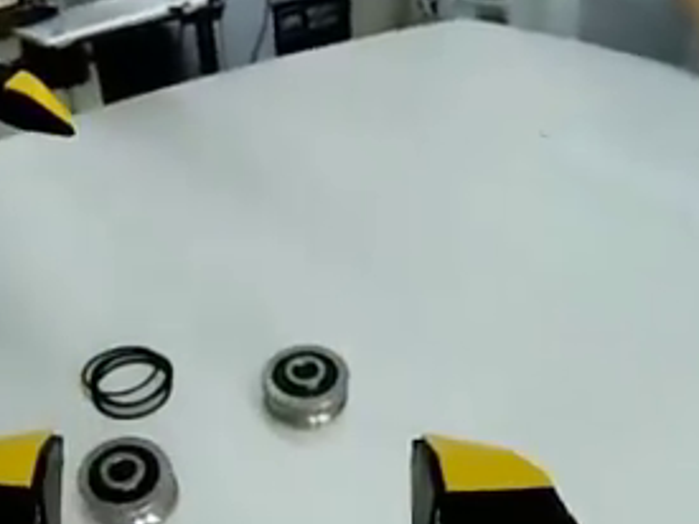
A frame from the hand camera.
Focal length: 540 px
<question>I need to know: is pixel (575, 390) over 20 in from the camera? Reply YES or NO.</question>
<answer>NO</answer>
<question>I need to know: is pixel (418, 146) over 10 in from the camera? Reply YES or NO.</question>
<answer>YES</answer>
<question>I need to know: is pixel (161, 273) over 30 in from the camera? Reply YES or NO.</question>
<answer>NO</answer>
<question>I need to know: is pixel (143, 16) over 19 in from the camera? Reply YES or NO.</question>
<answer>YES</answer>
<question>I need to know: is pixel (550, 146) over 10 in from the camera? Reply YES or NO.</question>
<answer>YES</answer>
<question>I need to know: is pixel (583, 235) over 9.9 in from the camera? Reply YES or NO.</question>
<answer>YES</answer>
